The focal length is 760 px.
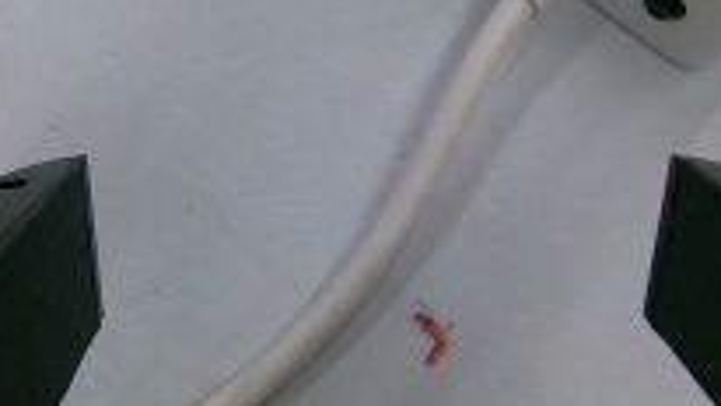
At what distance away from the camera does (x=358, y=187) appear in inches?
6.49

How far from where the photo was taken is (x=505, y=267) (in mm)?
165

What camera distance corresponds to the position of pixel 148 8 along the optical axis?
0.17 m

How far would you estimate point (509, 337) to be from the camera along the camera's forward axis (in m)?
0.16

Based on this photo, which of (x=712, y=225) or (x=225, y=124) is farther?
(x=225, y=124)

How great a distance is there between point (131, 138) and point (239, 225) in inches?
1.20

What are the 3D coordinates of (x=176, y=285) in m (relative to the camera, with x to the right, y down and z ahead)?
(-0.039, 0.017, 0.158)

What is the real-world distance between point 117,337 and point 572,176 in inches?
4.07

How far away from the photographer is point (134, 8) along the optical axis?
167 millimetres

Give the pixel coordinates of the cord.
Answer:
(390,243)

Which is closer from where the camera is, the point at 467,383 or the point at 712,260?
the point at 712,260

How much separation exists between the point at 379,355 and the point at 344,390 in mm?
10

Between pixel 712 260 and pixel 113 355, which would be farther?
pixel 113 355

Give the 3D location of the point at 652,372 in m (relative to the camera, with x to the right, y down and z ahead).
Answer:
(0.061, 0.036, 0.164)

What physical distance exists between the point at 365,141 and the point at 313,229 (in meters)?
0.02

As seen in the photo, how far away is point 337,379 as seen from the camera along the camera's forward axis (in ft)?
0.52

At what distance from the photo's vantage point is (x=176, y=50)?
0.545 ft

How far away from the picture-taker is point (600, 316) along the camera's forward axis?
0.17m
